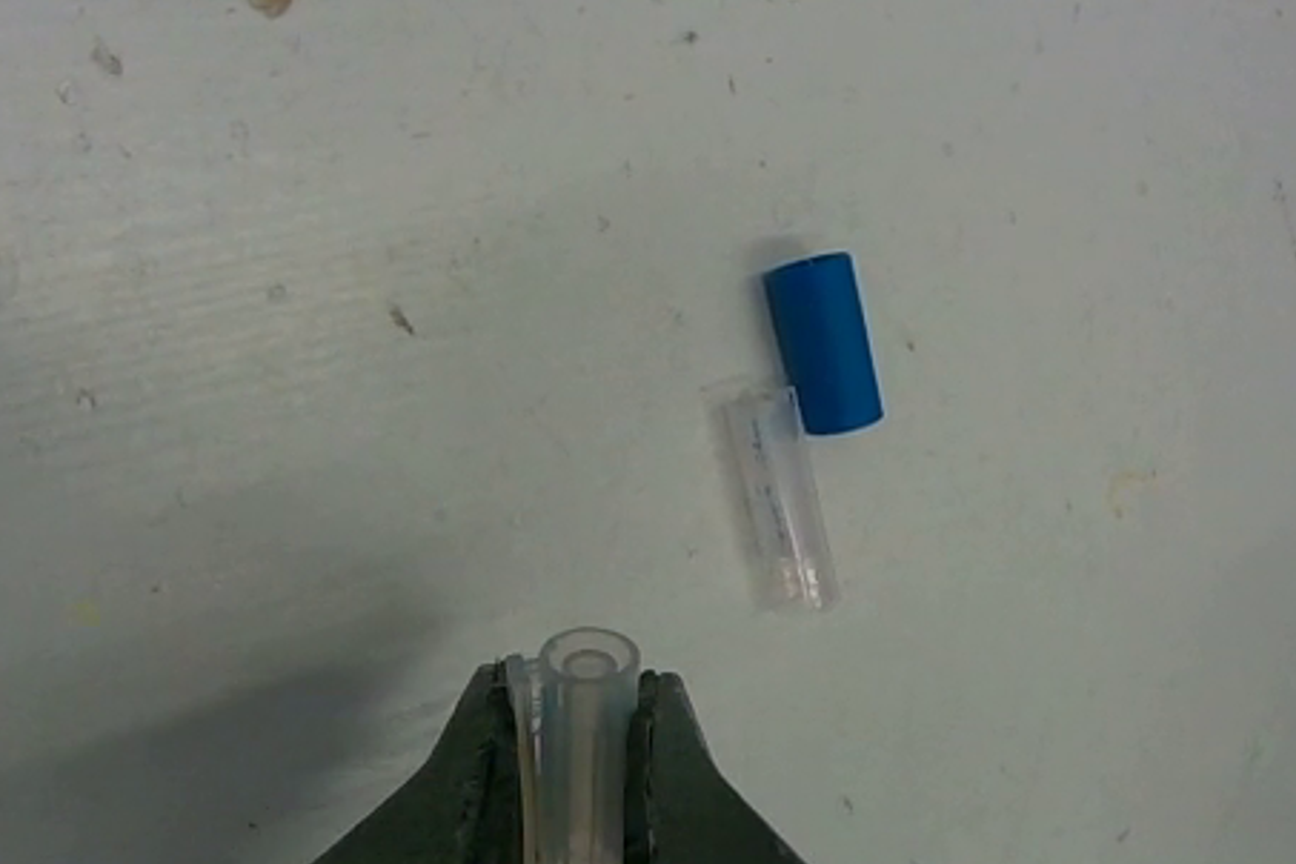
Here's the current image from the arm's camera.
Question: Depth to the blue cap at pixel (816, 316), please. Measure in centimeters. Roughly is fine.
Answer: About 20cm from the camera.

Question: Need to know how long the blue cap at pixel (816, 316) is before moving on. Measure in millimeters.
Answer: Estimated 32mm.

